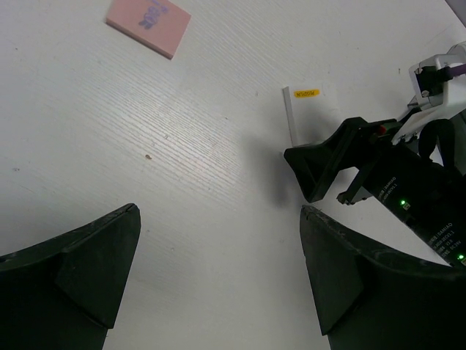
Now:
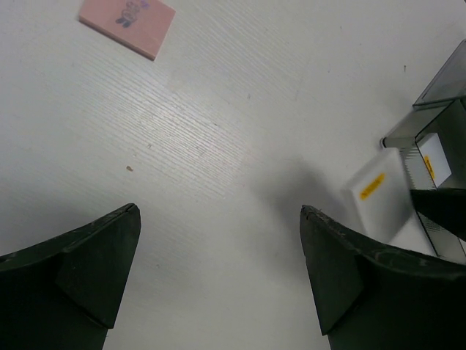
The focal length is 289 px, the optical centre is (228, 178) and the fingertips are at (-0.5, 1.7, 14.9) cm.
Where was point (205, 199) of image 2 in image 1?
[217, 187]
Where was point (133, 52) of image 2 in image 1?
[153, 51]
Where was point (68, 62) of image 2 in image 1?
[95, 59]
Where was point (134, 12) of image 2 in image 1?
[155, 16]
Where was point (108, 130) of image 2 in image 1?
[129, 121]
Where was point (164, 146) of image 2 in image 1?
[180, 137]
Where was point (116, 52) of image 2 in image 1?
[138, 51]
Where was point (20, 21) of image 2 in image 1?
[55, 23]
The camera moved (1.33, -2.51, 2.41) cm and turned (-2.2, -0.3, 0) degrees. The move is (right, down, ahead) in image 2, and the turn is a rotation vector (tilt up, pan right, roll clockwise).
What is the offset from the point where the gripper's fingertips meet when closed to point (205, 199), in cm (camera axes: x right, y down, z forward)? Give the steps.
Same point in image 1: (217, 187)
Lens distortion: small
Corrected for the turn = (217, 187) rotated by (2.2, 0.3, 0) degrees = (219, 176)
Disparity in y = 176 - 199 = -23 px
Pixels from centre = 176 - 178 = -2 px
Depth = (focal length * move down - pixels from centre * move ahead) / disparity = (289 * (-2.51) - (-2) * 2.41) / (-23) = (-725.39 - (-4.82)) / (-23) = -720.57 / (-23) = 31.3 cm
Right of the camera = (x - centre x) * depth / focal length = (205 - 228) * 31.3 / 289 = -2.5 cm
Down from the camera = (y - centre y) * depth / focal length = (199 - 178) * 31.3 / 289 = 2.3 cm
Offset = (right, down, depth) - fingertips = (-2.5, 2.3, 31.3) - (-0.5, 1.7, 14.9) = (-2.0, 0.6, 16.4) cm
Between the fingers? no
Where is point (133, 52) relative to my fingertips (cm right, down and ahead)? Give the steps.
Same point in image 1: (153, 51)
Lens distortion: small
Corrected for the turn = (153, 51) rotated by (2.2, 0.3, 0) degrees = (153, 38)
Disparity in x = 153 - 133 = 20 px
Pixels from centre = 153 - 228 = -75 px
Depth = (focal length * move right - pixels from centre * move ahead) / disparity = (289 * 1.33 - (-75) * 2.41) / 20 = (384.37 - (-180.75)) / 20 = 565.12 / 20 = 28.3 cm
Right of the camera ≈ -9.4 cm
Down from the camera ≈ -12.5 cm
Offset = (right, down, depth) - fingertips = (-9.4, -12.5, 28.3) - (-0.5, 1.7, 14.9) = (-8.9, -14.2, 13.4) cm
Between the fingers? no
